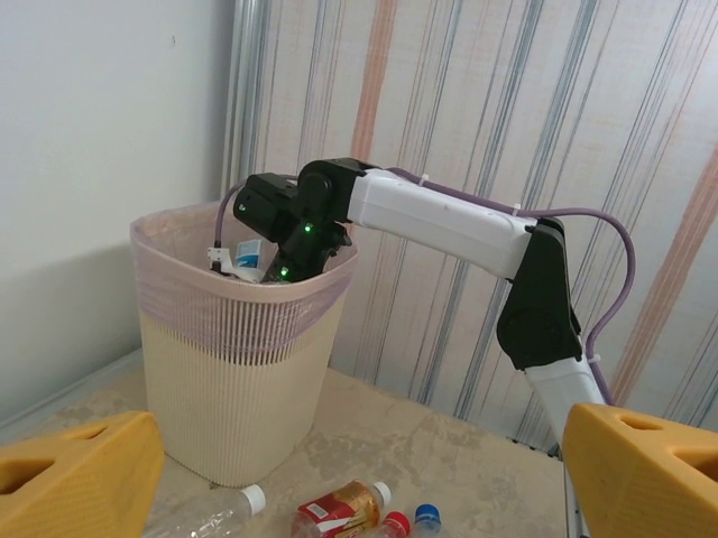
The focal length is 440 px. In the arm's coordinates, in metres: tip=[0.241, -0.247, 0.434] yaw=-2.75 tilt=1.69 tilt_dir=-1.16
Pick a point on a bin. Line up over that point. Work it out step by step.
Bin: at (226, 382)
Where the gripper would land: below the picture
Error right in the picture ≈ -0.113 m
Error up in the picture ≈ 0.343 m
Picture right, in the arm's axes = (cos(yaw), sin(yaw)) = (cos(-2.75), sin(-2.75)) = (-0.924, -0.382)
Picture up, in the arm's axes = (-sin(yaw), cos(yaw)) = (0.382, -0.924)
Move = error right × picture right + error up × picture up = -0.113 × (-0.924, -0.382) + 0.343 × (0.382, -0.924) = (0.235, -0.274) m
Goal = tip + move = (0.241, -0.247) + (0.235, -0.274) = (0.476, -0.521) m
Distance to move = √(0.235² + (-0.274)²) = 0.361 m
Lined up before the move (within 0.02 m)? 0.361 ≥ 0.02, so no
